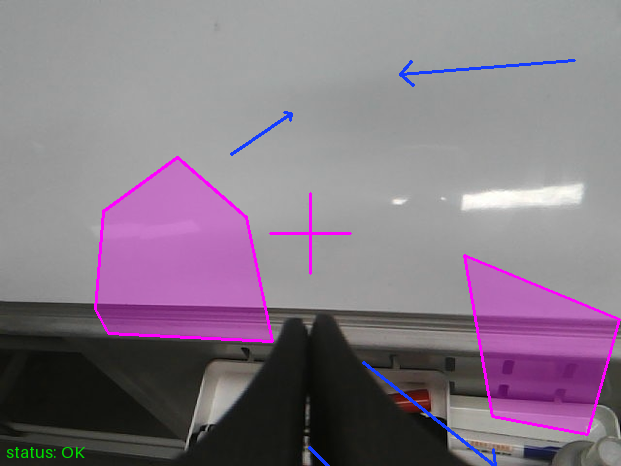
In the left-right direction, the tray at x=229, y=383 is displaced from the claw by 6.9 cm left.
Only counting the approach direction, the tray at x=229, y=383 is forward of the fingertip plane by 23.3 cm.
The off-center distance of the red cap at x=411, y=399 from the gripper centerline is 7.7 cm right.
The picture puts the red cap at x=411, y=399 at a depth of 36.6 cm.
